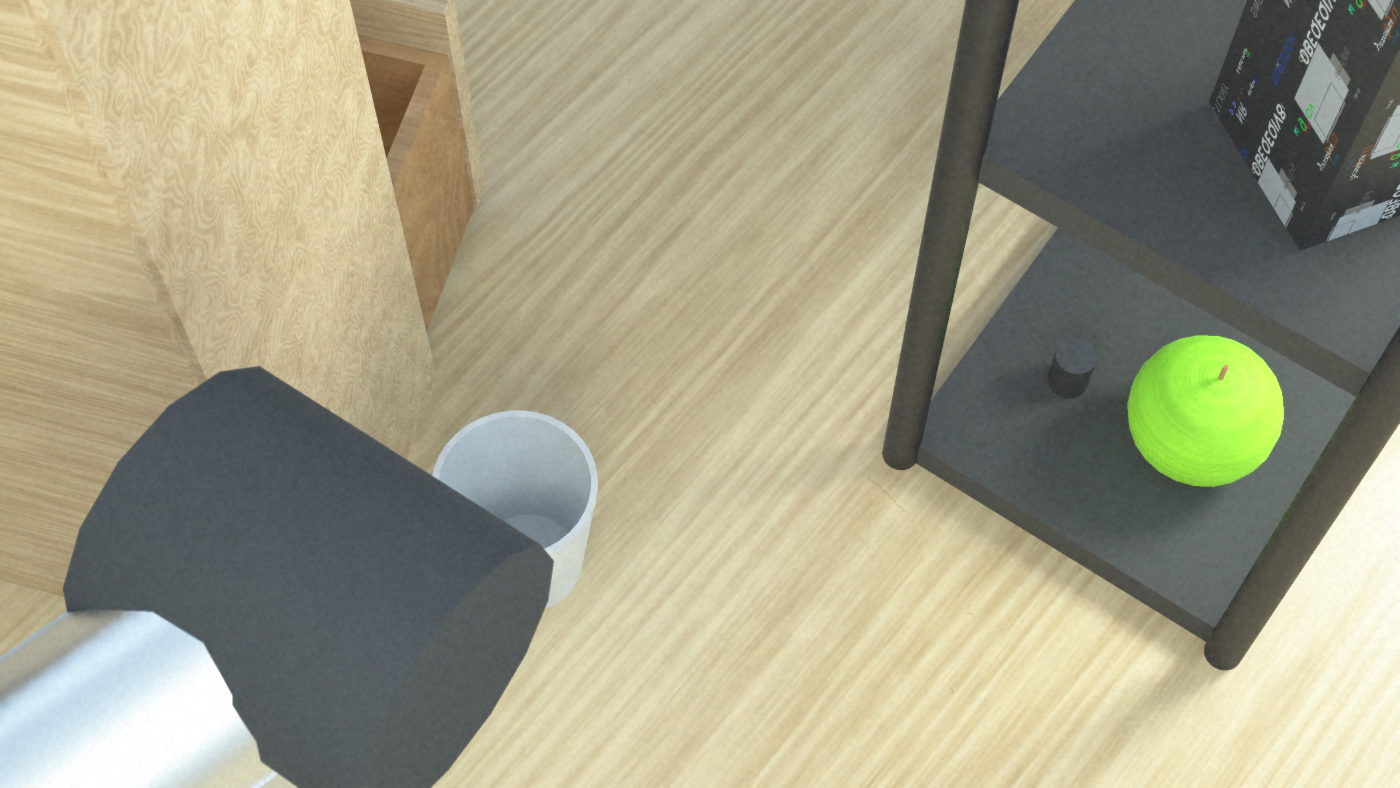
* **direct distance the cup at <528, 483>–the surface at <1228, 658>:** 327 millimeters
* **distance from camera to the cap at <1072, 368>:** 976 millimeters
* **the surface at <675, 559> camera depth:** 977 millimeters
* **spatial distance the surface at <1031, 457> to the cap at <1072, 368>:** 46 millimeters
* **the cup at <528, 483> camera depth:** 961 millimeters
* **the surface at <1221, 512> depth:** 970 millimeters
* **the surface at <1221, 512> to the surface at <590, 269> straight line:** 329 millimeters
